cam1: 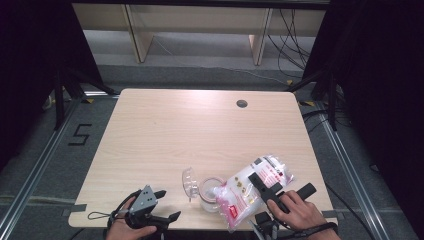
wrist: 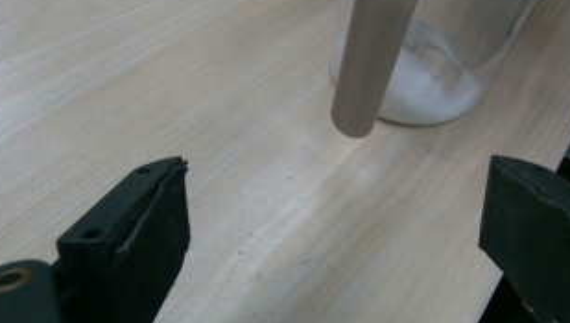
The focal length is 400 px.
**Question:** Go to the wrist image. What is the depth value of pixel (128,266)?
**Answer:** ~69 mm

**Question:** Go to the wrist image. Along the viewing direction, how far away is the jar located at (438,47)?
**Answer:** ~152 mm

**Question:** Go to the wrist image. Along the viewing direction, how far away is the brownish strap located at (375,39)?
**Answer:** ~121 mm

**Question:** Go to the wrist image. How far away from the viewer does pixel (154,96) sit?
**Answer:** ~195 mm

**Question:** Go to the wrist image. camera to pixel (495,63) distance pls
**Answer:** ~175 mm

